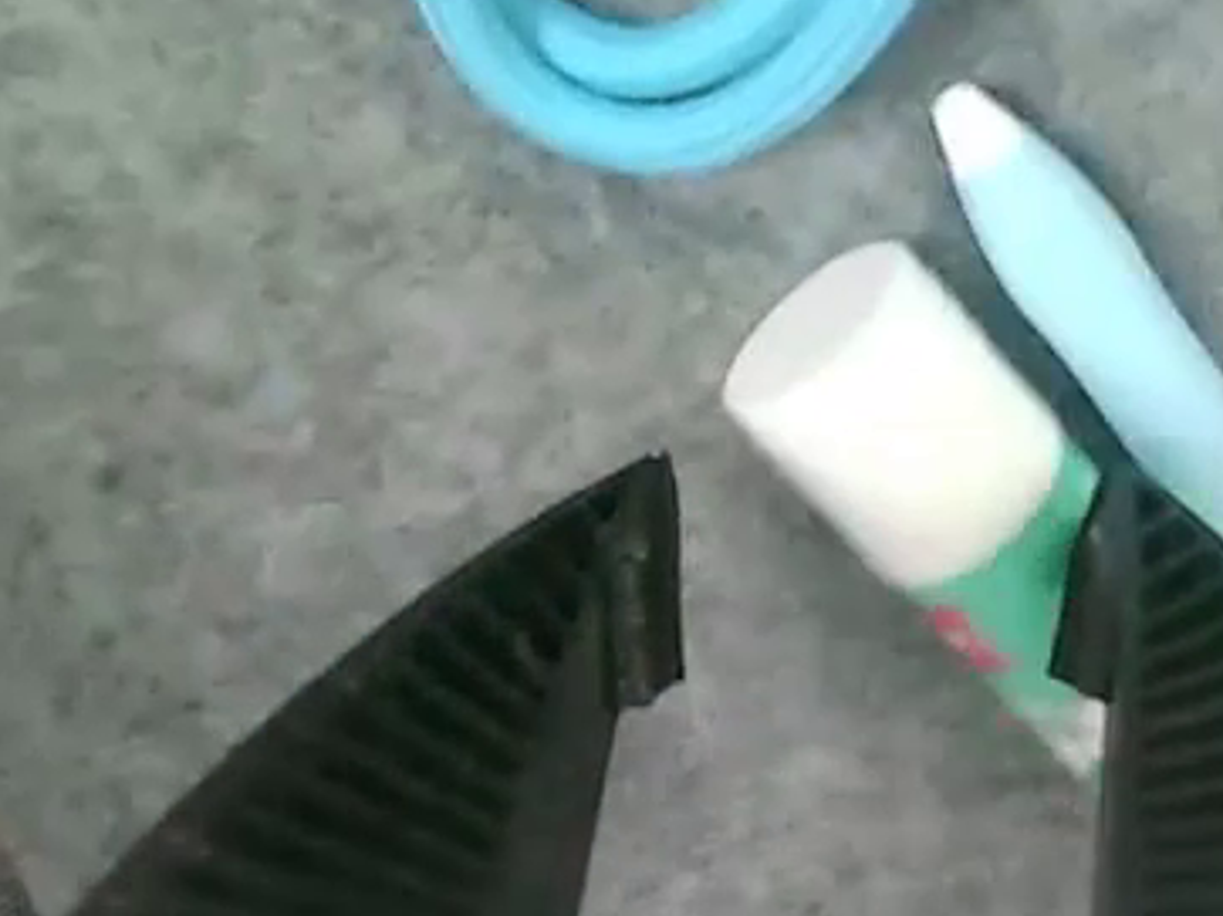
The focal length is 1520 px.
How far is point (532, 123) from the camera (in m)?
0.12
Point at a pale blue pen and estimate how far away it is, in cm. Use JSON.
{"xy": [1062, 255], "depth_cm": 12.8}
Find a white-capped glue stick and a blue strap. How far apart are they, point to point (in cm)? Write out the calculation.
White-capped glue stick: at (873, 393), depth ≈ 12.6 cm
Blue strap: at (633, 96), depth ≈ 12.3 cm
Gap in the image plane ≈ 3.1 cm
Depth gap = 12.6 - 12.3 = 0.3 cm
Total distance = √(gap in the image plane² + depth gap²) = √(3.1² + 0.3²) = 3.1 cm
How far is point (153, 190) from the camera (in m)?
0.13
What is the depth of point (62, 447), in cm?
14.3
